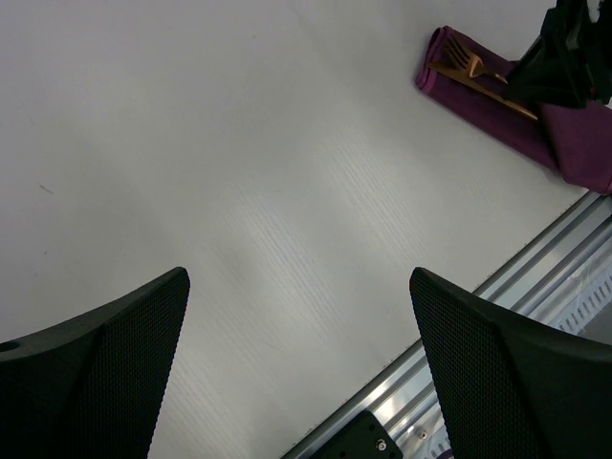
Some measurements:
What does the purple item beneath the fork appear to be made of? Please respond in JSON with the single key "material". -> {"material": "fabric"}
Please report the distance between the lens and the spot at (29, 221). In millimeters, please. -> ~319 millimeters
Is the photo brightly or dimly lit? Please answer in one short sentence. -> The photo is rather dimly lit.
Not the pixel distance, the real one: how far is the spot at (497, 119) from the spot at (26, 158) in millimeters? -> ~472 millimeters
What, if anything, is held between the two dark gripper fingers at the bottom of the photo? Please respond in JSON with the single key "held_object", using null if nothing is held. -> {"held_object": null}
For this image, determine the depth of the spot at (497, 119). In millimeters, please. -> ~421 millimeters
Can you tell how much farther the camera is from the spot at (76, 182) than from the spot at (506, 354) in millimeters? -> ~245 millimeters
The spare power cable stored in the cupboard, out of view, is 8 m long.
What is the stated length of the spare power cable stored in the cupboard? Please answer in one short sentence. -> The spare power cable is stated to be 8 m long.
